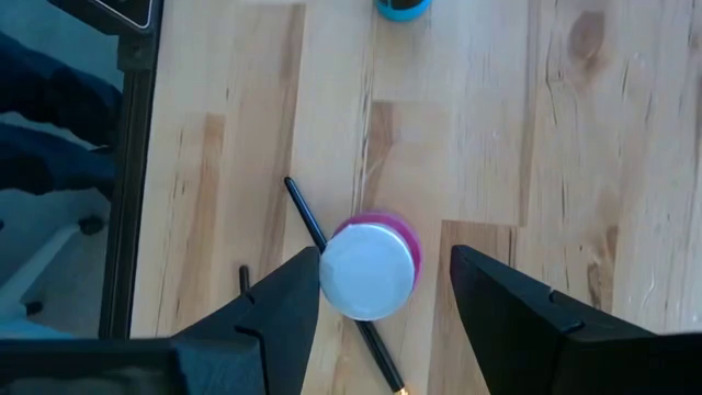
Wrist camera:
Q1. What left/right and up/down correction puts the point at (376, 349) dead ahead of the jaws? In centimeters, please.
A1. The offset is 0.0 cm to the left and 8.9 cm down.

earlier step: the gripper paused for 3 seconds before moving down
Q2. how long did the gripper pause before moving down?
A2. 3 seconds

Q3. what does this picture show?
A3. a robot gripper's two dark fingers are over a wooden surface, on either side of a round container with a white top and a pinkish purple side.

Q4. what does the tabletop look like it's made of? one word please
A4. wood

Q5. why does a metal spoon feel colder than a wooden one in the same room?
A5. metal conducts heat away from your hand faster than wood does.

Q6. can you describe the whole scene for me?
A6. a camera looks down on a light wooden table with a white-topped, pinkish purple round container and a thin black stick-like item running under it. two black gripper fingers reach in from the bottom, and part of a blue item shows at the top edge. off the left side of the table you can see the floor and what looks like someone's legs in dark blue trousers.

